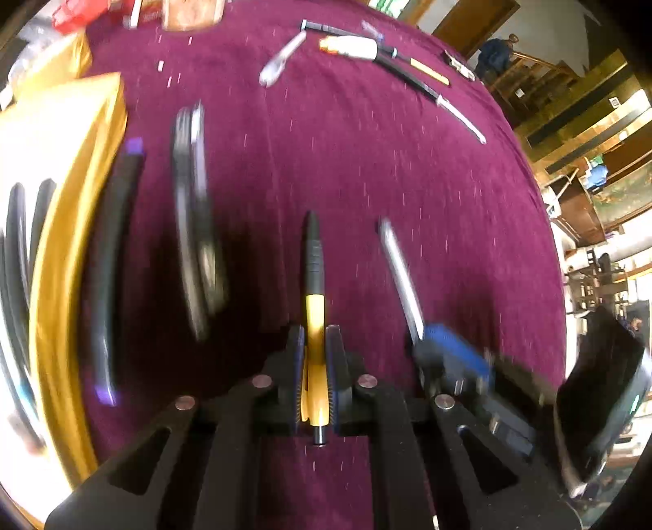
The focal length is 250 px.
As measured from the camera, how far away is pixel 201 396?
0.10 m

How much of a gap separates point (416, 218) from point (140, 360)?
0.638ft

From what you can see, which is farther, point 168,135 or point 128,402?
point 168,135

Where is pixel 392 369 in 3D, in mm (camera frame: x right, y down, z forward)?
(46, 60, 135)

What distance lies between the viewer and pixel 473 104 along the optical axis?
12.16 inches

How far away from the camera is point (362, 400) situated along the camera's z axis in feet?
0.22

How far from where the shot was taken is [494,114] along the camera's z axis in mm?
343

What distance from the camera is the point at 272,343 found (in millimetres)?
118

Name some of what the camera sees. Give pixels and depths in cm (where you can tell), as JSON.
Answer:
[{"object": "gold box", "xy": [60, 253]}, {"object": "purple cloth", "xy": [408, 184], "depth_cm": 17.9}, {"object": "yellow-and-black pen", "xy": [314, 285], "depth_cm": 12.1}]

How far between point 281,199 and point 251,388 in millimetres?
105

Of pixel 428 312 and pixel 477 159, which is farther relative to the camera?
pixel 477 159

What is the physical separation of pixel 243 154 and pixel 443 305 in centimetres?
16.6

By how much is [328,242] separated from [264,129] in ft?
0.29

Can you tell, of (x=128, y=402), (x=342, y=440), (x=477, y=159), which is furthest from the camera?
(x=477, y=159)

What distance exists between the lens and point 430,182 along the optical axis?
0.19 m

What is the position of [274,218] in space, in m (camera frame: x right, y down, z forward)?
(-0.022, -0.027, 0.136)

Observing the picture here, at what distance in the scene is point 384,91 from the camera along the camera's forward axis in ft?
0.70

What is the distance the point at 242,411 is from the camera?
5.9cm
